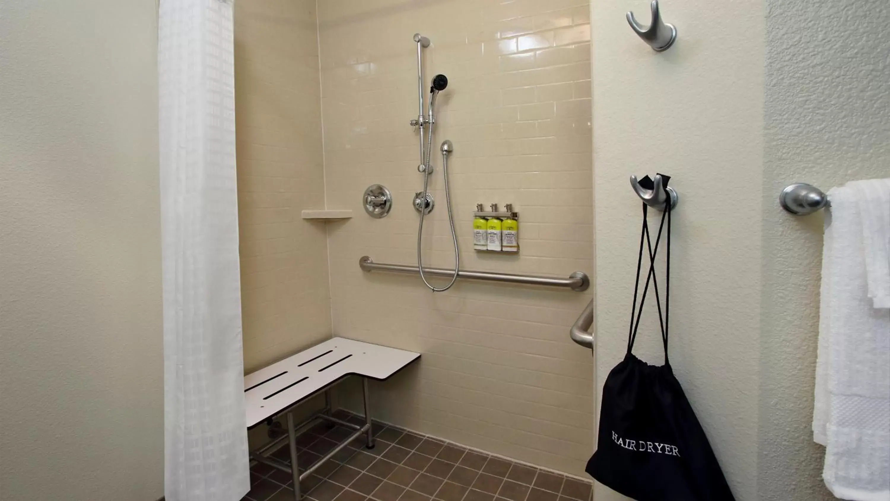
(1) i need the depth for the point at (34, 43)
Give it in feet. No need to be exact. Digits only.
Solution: 6
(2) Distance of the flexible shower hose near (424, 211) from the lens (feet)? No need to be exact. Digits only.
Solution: 8
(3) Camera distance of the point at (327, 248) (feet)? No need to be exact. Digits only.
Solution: 9
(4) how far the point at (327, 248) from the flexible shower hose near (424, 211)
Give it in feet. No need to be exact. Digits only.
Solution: 2
